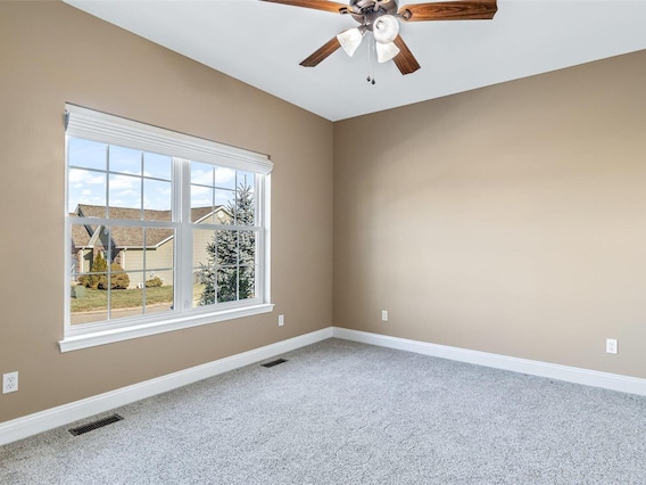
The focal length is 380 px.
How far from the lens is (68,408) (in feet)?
8.55

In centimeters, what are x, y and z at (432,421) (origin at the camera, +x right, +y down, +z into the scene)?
(75, 122, 257)

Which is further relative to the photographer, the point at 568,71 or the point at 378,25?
the point at 568,71

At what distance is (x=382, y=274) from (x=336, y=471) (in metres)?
2.68

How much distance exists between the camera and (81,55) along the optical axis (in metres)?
2.70

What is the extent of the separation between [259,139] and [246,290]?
1.56 meters

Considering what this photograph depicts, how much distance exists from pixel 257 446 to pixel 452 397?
155cm

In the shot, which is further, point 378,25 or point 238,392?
point 238,392

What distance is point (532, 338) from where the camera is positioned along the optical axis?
3.47 meters

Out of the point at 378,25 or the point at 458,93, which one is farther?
the point at 458,93

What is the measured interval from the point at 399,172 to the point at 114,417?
349cm

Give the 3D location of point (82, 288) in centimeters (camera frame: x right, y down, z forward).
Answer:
(-172, 33, 281)

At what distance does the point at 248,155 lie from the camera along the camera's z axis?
12.5ft

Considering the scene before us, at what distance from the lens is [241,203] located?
3957mm

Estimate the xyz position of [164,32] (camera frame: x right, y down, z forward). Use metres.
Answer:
(-1.19, -1.58, 2.93)

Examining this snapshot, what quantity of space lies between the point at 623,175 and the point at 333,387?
2972 mm

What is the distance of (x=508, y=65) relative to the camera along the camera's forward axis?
129 inches

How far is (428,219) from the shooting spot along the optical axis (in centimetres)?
415

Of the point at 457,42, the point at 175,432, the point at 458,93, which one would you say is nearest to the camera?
the point at 175,432

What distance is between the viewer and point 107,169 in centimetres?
294

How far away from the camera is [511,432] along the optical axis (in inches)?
94.7

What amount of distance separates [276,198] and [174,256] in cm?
127

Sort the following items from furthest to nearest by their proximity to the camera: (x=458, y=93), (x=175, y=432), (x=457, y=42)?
(x=458, y=93) → (x=457, y=42) → (x=175, y=432)
